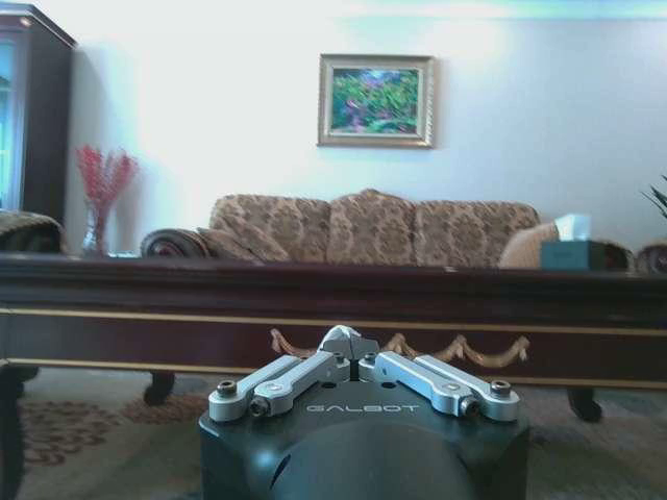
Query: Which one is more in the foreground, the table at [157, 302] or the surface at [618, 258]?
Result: The table at [157, 302]
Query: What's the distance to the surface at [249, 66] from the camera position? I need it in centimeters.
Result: Roughly 292.5 centimeters
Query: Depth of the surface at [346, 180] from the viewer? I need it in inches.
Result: Roughly 112.9 inches
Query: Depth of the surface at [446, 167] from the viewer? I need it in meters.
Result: Roughly 2.844 meters
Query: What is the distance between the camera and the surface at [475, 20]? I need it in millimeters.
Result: Roughly 2883 millimeters
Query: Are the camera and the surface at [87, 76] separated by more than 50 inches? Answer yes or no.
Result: Yes
